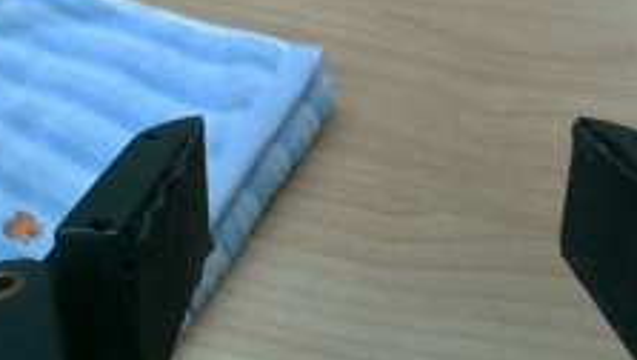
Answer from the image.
**Is the towel located at (15, 150) less than 10 cm from the camera?**
nope

**Camera-to-spot at (415, 67) range (centimetres)?**
Around 23.3 cm.

**Quick one: depth of the spot at (235, 32) (centimetres)?**
Close to 22.0 cm.

**How far is the spot at (541, 267) from where the picture was taken (centimetres)?**
Roughly 18.0 cm from the viewpoint.

**How distant is the towel located at (15, 150) from the spot at (235, 32) (centimetres)?**
roughly 8.2 cm

**What's the distance from my viewpoint to the spot at (372, 167) (centimetres)?**
20.6 cm, roughly.

**Distance between the spot at (415, 67) and the spot at (212, 98) please
Use centimetres.**
Around 7.8 cm, point to point.

**How far back from the lens is the spot at (87, 118) (centimetres)?**
It's roughly 20.7 cm from the lens.

